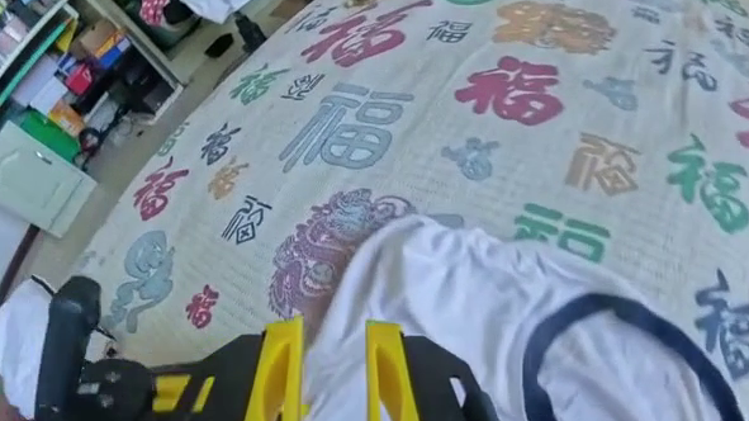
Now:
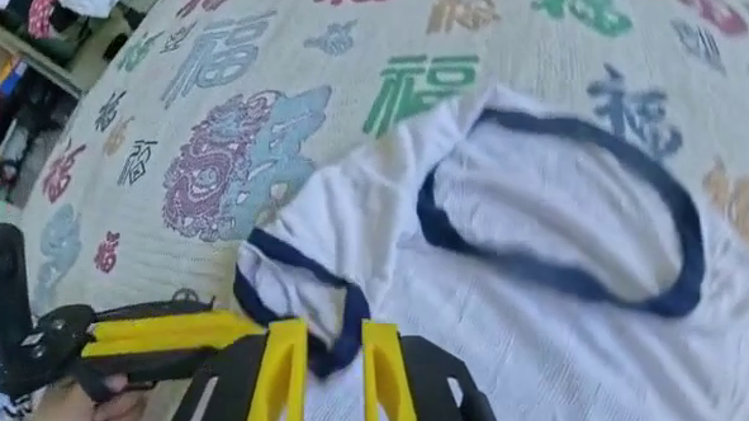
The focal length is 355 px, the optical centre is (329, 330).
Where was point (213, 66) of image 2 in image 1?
[340, 140]
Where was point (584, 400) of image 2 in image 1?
out of view
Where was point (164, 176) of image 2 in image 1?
[275, 252]
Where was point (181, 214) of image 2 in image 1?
[289, 303]
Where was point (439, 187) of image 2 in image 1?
[547, 367]
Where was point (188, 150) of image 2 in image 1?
[304, 232]
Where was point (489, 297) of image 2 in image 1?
out of view
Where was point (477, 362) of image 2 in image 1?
out of view
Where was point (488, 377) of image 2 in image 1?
out of view
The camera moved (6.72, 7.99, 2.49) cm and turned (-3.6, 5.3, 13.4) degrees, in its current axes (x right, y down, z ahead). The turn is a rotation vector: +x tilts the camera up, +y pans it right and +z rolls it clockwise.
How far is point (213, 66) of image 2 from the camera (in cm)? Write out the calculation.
Match in image 1: (340, 140)
Lens distortion: too large to triangulate
Estimated depth ≈ 36.6 cm
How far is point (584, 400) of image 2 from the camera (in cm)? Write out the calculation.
Match in image 1: out of view, so can't triangulate
Estimated depth ≈ 18.3 cm
